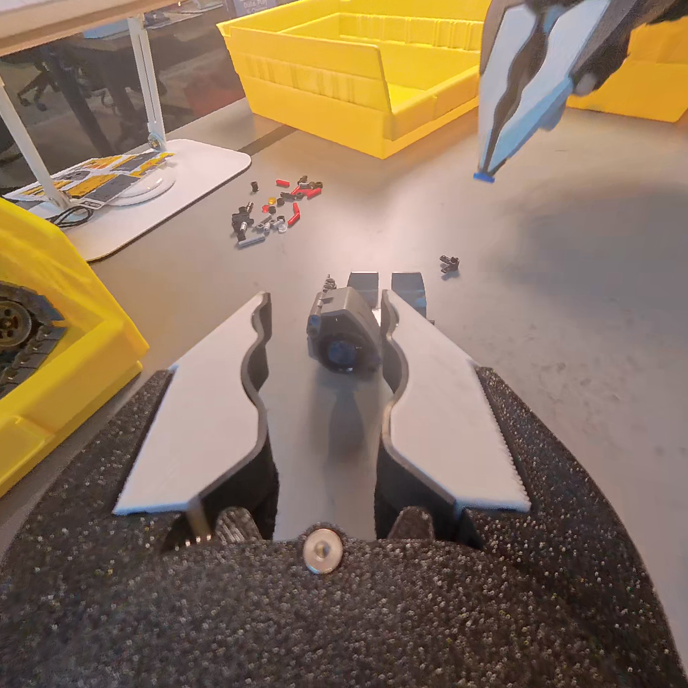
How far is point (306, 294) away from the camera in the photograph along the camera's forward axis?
258mm

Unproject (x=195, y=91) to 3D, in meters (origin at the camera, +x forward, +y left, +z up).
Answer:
(2.042, 0.917, 1.561)

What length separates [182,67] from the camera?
2268 mm

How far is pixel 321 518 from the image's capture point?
167 millimetres

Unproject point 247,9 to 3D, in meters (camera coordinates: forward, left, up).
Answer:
(0.469, 0.137, 0.475)

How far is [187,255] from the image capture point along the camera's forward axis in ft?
0.987

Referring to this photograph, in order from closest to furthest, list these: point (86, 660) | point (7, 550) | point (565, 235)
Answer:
point (86, 660) < point (7, 550) < point (565, 235)

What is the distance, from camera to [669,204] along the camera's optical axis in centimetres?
28.4

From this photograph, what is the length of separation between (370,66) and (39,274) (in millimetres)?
312

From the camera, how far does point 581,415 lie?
0.613 ft

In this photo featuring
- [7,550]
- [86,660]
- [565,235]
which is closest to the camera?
[86,660]

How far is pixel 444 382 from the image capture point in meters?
0.091

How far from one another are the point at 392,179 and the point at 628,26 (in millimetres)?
190

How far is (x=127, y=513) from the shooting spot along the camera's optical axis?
0.199 ft

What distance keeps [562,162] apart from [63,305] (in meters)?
0.443

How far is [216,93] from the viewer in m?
1.960

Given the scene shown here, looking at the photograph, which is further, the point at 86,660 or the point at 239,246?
the point at 239,246

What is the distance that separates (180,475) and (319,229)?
0.273 meters

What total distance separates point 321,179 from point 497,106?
0.181 m

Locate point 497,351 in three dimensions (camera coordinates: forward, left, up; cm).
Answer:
(21.5, -9.3, -0.4)

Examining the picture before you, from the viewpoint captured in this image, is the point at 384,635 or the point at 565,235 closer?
the point at 384,635

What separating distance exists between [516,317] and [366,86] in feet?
0.856
